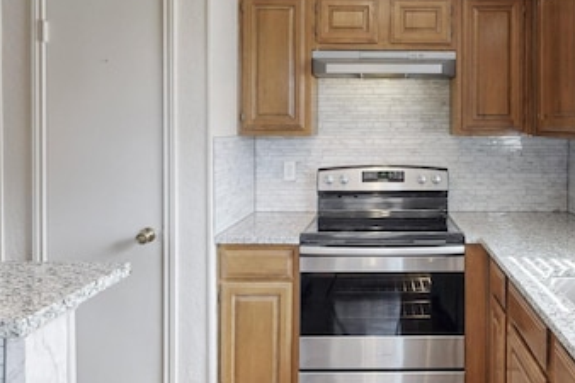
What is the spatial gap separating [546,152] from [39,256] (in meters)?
2.74

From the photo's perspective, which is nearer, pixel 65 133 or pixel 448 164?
pixel 65 133

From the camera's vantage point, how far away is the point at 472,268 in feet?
8.74

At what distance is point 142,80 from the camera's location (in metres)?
2.50

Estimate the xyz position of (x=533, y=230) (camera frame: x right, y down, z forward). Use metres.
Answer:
(1.20, 0.18, 2.79)

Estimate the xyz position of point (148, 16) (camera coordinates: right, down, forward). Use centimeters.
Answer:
(-62, -79, 247)

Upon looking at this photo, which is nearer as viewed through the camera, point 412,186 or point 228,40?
point 228,40

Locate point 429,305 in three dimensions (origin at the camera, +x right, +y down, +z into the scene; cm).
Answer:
(65, 51, 268)

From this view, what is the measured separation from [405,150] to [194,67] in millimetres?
1381

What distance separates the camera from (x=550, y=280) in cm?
199

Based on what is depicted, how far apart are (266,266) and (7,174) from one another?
1.24 metres

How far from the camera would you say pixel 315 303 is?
2693 millimetres

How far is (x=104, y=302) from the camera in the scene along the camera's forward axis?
2604 mm

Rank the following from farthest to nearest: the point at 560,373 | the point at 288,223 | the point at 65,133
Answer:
1. the point at 288,223
2. the point at 65,133
3. the point at 560,373

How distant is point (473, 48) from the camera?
2.93m

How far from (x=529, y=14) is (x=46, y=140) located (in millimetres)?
2480

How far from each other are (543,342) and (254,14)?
6.57ft

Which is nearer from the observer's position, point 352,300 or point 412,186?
point 352,300

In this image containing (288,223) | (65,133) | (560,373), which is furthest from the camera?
(288,223)

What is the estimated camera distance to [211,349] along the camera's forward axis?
2.66 m

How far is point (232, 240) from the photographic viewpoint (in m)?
2.66

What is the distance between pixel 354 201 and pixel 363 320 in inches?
31.4

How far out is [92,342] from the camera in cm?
265
